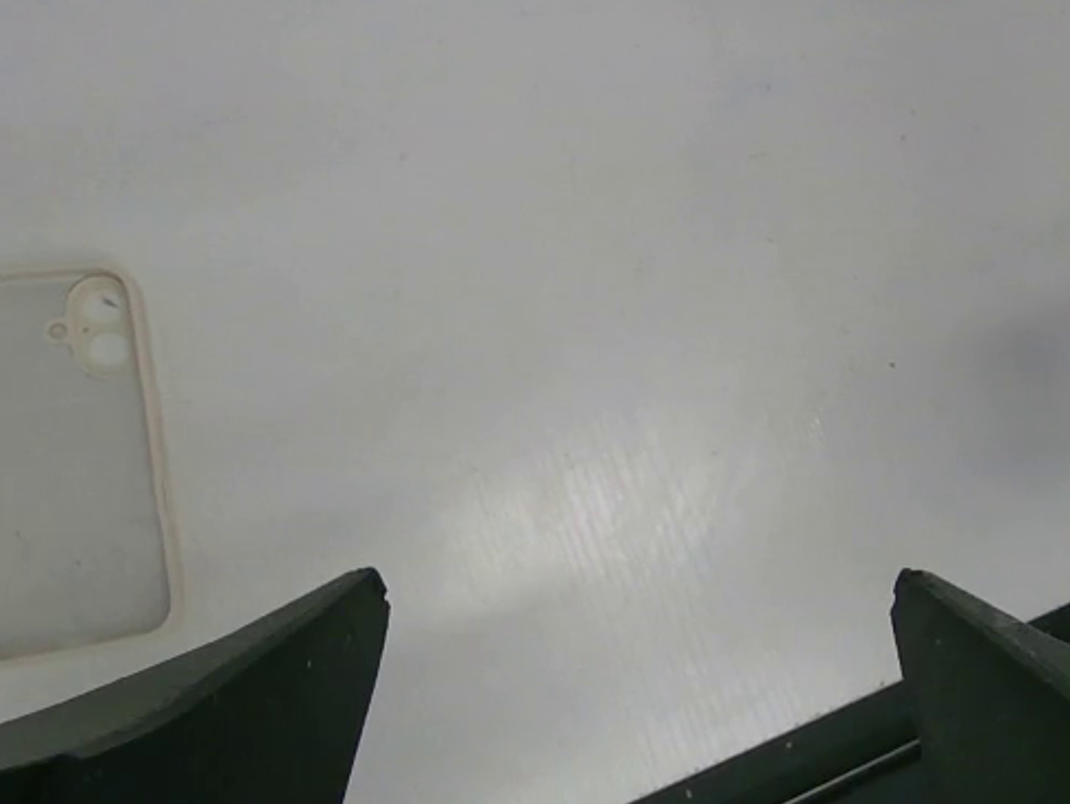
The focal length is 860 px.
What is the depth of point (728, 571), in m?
0.398
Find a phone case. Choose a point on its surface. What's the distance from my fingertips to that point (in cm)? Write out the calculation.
Where the fingertips would meet: at (636, 588), depth ~ 14.9 cm
Phone case: at (62, 542), depth ~ 32.8 cm
Ahead = object depth - fingertip depth = 32.8 - 14.9 = 17.9 cm
Right of the fingertips ~ -22.4 cm
Down from the fingertips ~ 0.3 cm
Total distance = sqrt(ahead**2 + right**2 + down**2) = sqrt(17.9**2 + (-22.4)**2 + 0.3**2) = 28.7 cm
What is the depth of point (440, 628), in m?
0.362
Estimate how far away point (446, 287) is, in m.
0.374
